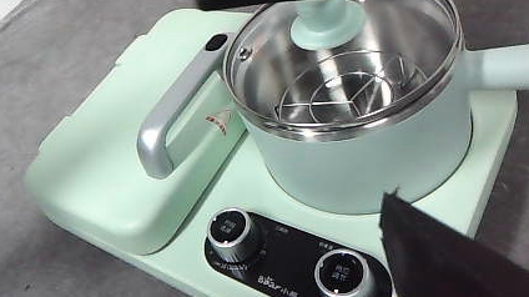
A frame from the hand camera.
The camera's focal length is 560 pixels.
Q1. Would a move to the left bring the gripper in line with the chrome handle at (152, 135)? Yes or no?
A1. yes

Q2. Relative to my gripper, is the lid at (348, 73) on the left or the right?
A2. right

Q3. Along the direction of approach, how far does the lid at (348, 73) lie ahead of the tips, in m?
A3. 0.252

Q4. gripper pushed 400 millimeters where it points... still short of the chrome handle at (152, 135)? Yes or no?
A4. no

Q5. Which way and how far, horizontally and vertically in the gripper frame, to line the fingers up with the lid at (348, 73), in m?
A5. right by 0.110 / down by 0.061

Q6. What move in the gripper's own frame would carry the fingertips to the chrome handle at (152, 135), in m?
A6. left by 0.026 / down by 0.126 / forward by 0.287

